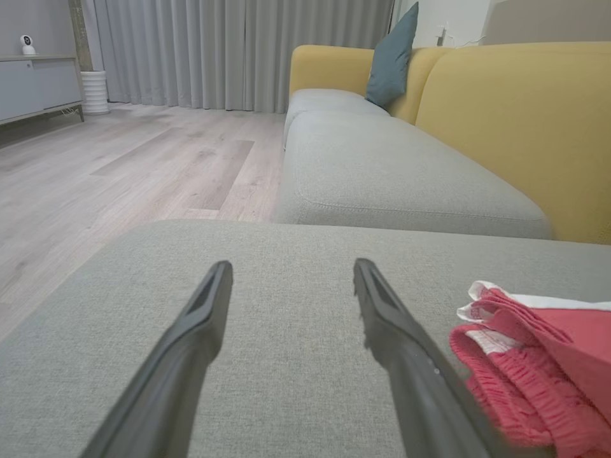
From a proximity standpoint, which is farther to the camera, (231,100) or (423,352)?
(231,100)

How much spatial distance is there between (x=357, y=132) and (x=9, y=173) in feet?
5.570

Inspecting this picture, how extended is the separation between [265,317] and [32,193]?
1555 millimetres

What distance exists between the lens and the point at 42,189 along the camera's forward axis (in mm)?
1320

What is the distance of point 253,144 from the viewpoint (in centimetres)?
227.2

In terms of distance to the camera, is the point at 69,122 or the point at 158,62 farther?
the point at 158,62

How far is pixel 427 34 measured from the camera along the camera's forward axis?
2.308 m

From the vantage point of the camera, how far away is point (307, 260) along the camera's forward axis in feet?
1.151

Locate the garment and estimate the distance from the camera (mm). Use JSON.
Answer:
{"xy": [571, 355], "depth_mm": 160}

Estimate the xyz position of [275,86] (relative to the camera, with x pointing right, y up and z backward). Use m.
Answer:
(-0.340, 1.586, -3.515)

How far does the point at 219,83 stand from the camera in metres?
3.446

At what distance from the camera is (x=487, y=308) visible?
0.728 feet

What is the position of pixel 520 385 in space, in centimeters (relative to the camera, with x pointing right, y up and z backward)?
(12.4, -9.0, -17.6)

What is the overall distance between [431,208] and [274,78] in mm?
3332

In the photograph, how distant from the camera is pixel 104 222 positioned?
3.658 ft

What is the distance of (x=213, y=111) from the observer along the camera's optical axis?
11.232ft

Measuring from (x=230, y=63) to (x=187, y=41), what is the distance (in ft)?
1.587
